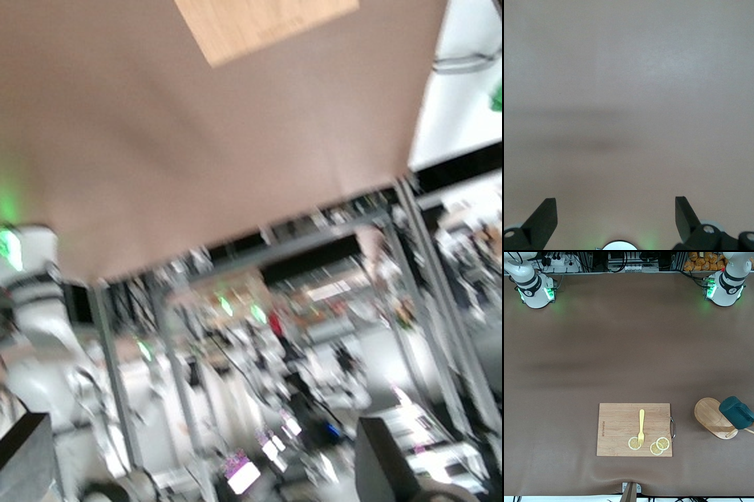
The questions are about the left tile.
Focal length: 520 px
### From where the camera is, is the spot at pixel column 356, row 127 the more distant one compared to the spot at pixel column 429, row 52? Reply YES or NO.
YES

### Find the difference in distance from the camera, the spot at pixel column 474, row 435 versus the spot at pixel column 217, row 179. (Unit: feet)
about 1.3 ft

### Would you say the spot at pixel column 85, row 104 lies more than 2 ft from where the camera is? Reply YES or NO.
YES

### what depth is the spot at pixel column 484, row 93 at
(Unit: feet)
about 4.2 ft

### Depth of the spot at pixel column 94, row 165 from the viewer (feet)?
about 3.4 ft

